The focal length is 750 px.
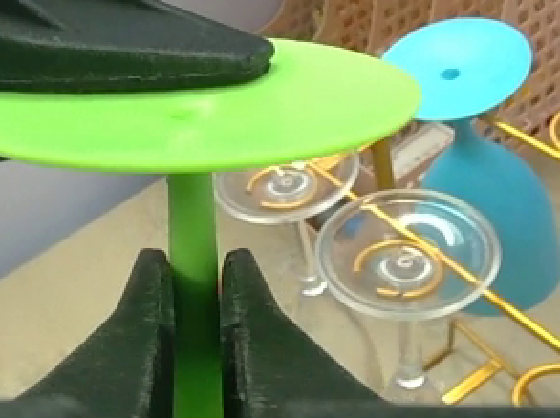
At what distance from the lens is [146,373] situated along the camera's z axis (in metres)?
0.085

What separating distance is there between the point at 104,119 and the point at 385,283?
0.195 meters

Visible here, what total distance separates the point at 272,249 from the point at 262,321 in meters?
0.681

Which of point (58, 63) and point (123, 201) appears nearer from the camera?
point (58, 63)

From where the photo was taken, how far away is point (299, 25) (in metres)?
0.946

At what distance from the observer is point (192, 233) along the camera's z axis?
0.127m

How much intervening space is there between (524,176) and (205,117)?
0.345 metres

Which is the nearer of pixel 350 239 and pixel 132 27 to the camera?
pixel 132 27

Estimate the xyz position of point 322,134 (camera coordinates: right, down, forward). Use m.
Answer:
(0.006, -0.011, 0.110)

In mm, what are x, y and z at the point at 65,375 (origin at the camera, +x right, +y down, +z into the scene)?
(-24, 19, 84)

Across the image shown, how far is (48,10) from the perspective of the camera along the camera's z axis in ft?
0.466

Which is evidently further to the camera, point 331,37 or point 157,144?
point 331,37

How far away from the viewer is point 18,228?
2.866 ft

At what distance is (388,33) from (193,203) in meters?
0.733

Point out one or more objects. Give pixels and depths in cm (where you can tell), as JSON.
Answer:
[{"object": "blue glass", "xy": [478, 191]}, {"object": "stem", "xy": [193, 220], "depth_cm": 12.7}]

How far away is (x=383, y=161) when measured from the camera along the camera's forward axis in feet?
1.208

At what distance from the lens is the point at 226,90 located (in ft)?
0.429

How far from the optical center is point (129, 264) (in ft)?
2.674
